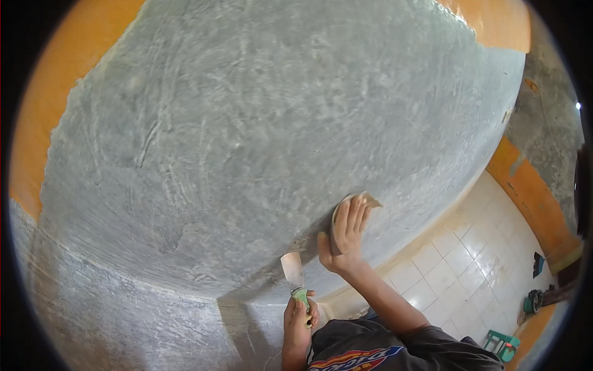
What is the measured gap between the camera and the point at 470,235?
65.73 inches

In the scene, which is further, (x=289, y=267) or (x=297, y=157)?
(x=289, y=267)

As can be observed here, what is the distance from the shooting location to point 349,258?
0.332 metres

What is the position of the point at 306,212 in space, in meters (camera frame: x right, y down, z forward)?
(0.008, 0.029, 0.261)

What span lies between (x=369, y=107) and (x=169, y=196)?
21.1 centimetres

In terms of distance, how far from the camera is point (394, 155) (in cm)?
25.0

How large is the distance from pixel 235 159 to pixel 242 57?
8.3 centimetres

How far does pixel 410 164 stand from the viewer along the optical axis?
0.964 feet

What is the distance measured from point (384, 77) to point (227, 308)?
1.796ft

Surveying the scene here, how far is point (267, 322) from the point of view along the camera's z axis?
0.521 meters

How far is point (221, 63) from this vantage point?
92 millimetres

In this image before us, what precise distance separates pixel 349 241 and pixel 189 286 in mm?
317

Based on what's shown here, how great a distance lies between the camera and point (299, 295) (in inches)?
12.91

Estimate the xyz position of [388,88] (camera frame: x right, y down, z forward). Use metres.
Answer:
(0.091, -0.106, 0.159)

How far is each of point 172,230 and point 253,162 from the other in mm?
122

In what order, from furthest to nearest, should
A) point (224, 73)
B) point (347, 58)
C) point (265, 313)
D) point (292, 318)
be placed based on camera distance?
point (265, 313)
point (292, 318)
point (347, 58)
point (224, 73)

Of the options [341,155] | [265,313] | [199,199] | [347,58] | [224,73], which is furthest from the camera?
[265,313]

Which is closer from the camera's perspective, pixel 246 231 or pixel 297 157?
pixel 297 157

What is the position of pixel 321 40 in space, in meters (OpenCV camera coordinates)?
(0.016, -0.108, 0.103)

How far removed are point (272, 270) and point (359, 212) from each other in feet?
0.723

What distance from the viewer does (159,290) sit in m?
0.238

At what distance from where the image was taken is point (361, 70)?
0.440 feet

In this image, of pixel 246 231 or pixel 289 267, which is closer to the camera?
pixel 246 231
